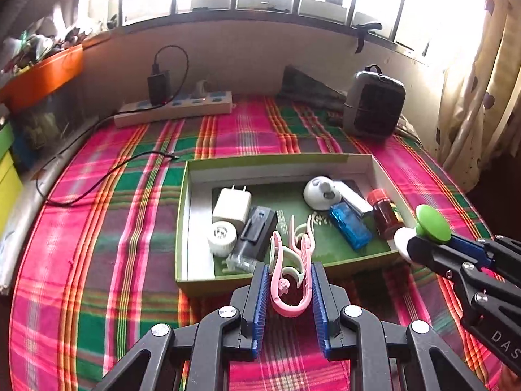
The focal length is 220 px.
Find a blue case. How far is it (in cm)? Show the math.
Position in the image: (350, 224)
Opposite edges: (334, 205), (365, 245)
Apparent size = √((365 - 334)² + (245 - 205)²) = 51 px
Actual size ≈ 5.4 cm
Depth = focal length × actual size / apparent size = 220 × 5.4 / 51 = 23.3 cm
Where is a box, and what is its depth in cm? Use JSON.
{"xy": [217, 279], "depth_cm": 14.6}
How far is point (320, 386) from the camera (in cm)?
13.2
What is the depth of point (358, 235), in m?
0.217
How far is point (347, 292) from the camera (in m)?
0.191
